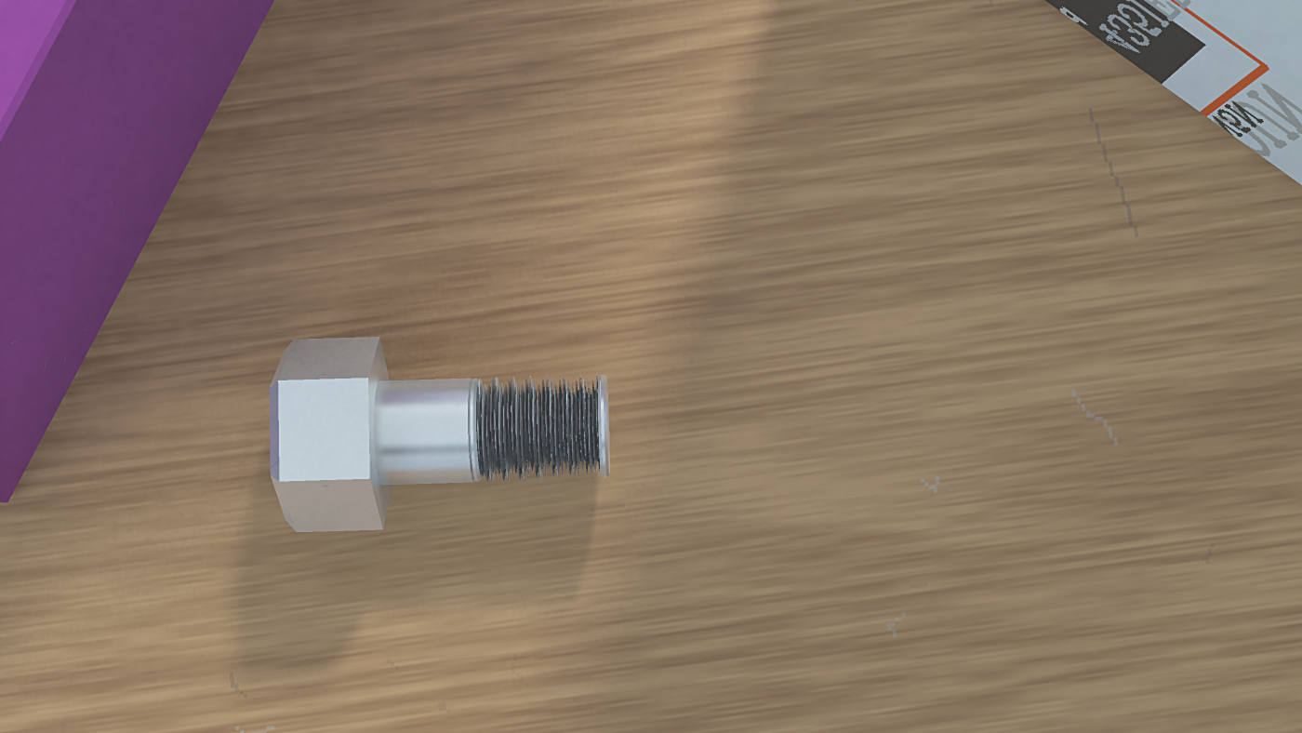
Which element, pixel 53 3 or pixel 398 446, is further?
pixel 398 446

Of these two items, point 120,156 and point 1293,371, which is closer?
point 120,156

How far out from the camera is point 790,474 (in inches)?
11.66

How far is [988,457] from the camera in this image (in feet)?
0.973

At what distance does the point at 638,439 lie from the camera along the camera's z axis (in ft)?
0.973

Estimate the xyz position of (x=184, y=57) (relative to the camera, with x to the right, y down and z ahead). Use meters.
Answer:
(-0.067, -0.045, 0.276)

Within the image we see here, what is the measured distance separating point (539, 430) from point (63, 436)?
0.253 ft

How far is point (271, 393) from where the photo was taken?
27.4 cm

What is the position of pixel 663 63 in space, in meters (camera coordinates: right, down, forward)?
(0.002, -0.048, 0.302)

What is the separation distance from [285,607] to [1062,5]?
0.502ft

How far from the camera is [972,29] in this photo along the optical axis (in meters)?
0.302

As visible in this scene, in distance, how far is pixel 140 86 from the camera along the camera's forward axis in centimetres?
26.5

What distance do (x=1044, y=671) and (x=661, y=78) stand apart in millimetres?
110

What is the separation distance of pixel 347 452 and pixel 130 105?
0.187 ft

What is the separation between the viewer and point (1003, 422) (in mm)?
297

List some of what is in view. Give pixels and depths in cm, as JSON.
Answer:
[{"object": "bolt", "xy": [411, 432], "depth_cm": 27.7}]

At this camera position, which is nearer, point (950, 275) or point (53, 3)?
point (53, 3)

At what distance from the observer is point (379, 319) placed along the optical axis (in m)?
0.298
